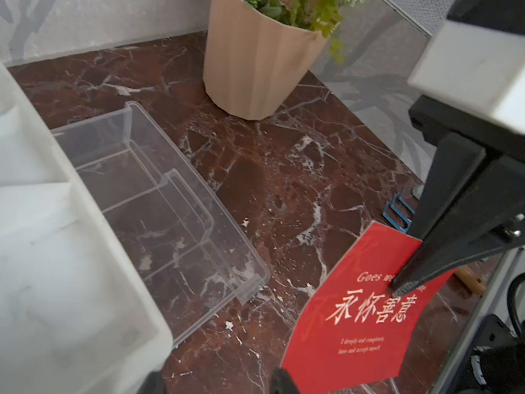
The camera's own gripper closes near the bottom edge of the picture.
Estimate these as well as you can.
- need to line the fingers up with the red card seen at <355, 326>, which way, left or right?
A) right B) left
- A)
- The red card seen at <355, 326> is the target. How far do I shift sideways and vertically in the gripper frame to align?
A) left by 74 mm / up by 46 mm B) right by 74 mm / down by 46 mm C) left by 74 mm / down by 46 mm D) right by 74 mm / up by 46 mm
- B)
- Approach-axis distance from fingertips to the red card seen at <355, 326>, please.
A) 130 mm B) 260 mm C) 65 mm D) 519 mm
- C)
